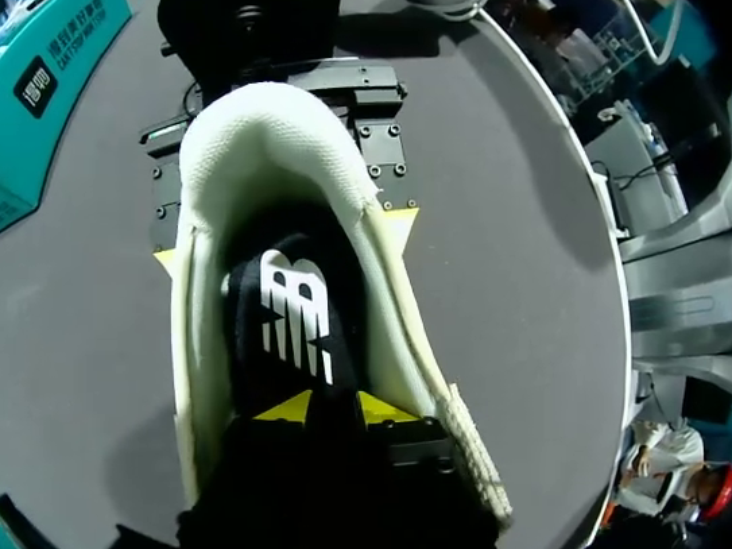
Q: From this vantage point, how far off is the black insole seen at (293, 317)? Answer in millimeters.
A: 127mm
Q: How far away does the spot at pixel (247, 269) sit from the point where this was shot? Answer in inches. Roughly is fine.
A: 5in
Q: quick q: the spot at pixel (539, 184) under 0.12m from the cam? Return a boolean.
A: false
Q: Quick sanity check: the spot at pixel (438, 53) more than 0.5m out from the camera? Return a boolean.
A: false
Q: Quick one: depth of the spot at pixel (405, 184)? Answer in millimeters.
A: 123mm
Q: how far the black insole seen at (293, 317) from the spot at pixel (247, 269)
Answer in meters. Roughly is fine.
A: 0.03m
